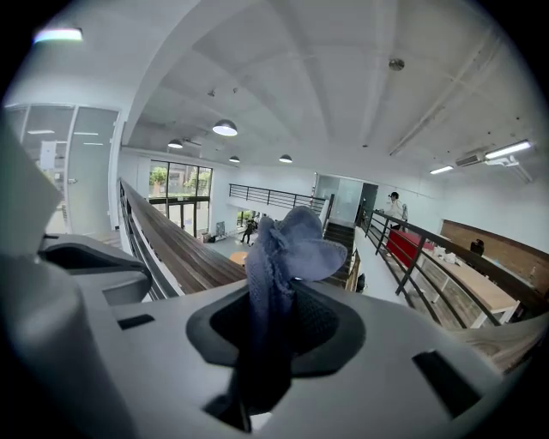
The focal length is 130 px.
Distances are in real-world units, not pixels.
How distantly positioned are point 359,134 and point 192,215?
890.4 centimetres

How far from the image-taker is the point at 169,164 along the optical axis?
16.428 ft

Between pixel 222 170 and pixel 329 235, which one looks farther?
pixel 222 170

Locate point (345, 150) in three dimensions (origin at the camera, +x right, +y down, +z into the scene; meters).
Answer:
(3.024, -2.906, 4.934)

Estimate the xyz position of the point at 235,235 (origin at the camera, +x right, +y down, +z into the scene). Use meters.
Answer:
(-3.079, 1.406, 9.582)

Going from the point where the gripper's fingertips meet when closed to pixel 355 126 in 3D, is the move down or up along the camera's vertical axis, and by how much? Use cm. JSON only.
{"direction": "up", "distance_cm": 307.8}

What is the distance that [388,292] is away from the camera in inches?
52.50

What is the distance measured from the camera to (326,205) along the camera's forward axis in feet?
15.556

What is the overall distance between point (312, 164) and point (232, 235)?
23.956 ft

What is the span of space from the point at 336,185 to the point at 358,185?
4.153ft

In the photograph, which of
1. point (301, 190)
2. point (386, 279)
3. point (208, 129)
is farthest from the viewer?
point (301, 190)

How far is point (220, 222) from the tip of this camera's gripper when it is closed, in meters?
8.969

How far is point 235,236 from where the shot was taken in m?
9.402

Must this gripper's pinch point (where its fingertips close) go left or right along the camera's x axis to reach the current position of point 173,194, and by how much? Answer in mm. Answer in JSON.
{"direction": "left", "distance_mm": 5183}

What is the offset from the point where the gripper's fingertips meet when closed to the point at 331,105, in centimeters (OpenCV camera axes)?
(154.8, -314.0, 269.0)

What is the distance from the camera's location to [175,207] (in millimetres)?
5762

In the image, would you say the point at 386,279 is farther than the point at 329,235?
No

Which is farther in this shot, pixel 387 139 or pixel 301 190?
pixel 301 190

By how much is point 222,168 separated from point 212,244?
4762mm

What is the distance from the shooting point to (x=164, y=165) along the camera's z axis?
4.836 metres

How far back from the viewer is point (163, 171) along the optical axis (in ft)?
16.058

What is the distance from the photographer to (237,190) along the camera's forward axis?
8.085m

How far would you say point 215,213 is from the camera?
25.651ft

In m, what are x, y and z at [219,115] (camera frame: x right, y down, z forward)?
(-1.996, -3.575, 3.672)

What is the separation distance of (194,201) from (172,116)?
4468mm

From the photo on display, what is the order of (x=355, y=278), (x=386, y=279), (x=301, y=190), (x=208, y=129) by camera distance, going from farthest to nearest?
1. (x=301, y=190)
2. (x=208, y=129)
3. (x=355, y=278)
4. (x=386, y=279)

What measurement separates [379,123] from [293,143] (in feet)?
12.744
